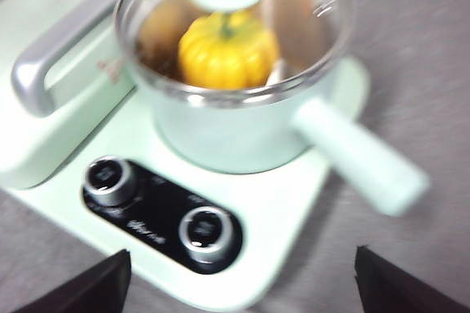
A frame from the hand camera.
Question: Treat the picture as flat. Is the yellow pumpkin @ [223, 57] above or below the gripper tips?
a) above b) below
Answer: a

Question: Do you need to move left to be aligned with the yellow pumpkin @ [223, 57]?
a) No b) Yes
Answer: b

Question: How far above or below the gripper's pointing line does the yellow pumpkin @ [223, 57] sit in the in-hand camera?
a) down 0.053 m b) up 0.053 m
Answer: b

